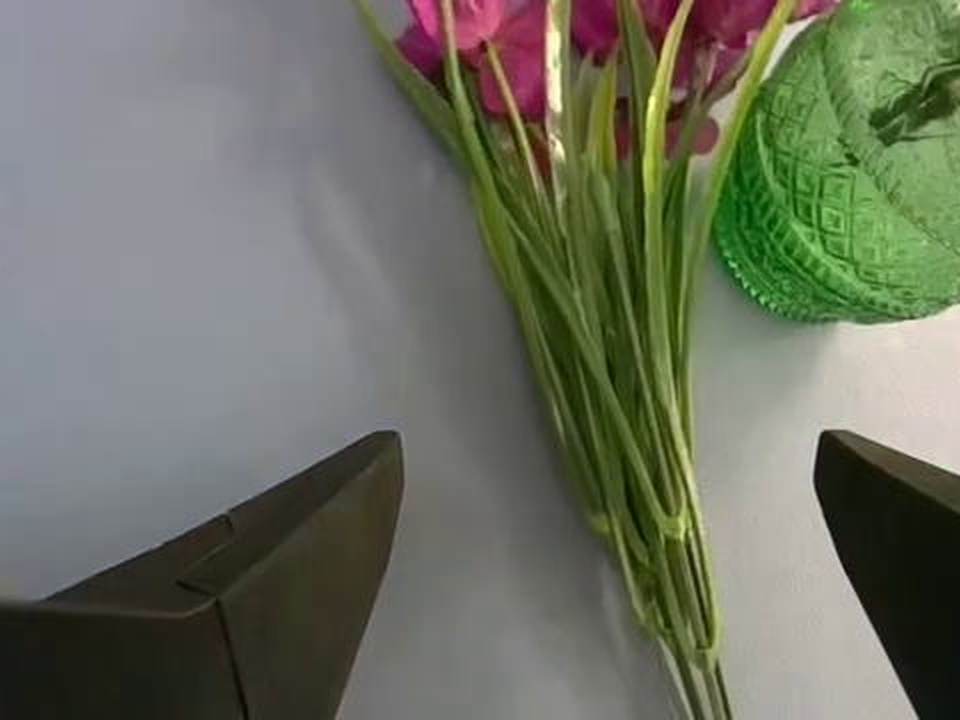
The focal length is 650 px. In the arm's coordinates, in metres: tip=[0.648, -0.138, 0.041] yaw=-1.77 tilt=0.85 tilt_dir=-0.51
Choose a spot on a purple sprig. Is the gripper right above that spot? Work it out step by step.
Purple sprig: at (599, 341)
Spot straight below the gripper: (578, 493)
Error right in the image ≈ -0.001 m
Error up in the image ≈ 0.028 m
Image right, in the arm's axes = (cos(yaw), sin(yaw)) = (cos(-1.77), sin(-1.77)) = (-0.198, -0.980)
Image up, in the arm's axes = (-sin(yaw), cos(yaw)) = (0.980, -0.198)
Move = error right · image right + error up · image up = -0.001 · (-0.198, -0.980) + 0.028 · (0.980, -0.198) = (0.028, -0.005) m
Goal = tip + move = (0.648, -0.138) + (0.028, -0.005) = (0.676, -0.143) m
Distance to move = √(0.028² + (-0.005)²) = 0.028 m
Lined up (within 0.02 m)? 0.028 ≥ 0.02, so no
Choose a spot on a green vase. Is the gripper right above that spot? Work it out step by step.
Green vase: at (929, 153)
Spot straight below the gripper: (578, 493)
Error right in the image ≈ 0.050 m
Error up in the image ≈ 0.056 m
Image right, in the arm's axes = (cos(yaw), sin(yaw)) = (cos(-1.77), sin(-1.77)) = (-0.198, -0.980)
Image up, in the arm's axes = (-sin(yaw), cos(yaw)) = (0.980, -0.198)
Move = error right · image right + error up · image up = 0.050 · (-0.198, -0.980) + 0.056 · (0.980, -0.198) = (0.045, -0.060) m
Goal = tip + move = (0.648, -0.138) + (0.045, -0.060) = (0.693, -0.198) m
Distance to move = √(0.045² + (-0.060)²) = 0.075 m
Lined up (within 0.02 m)? 0.075 ≥ 0.02, so no
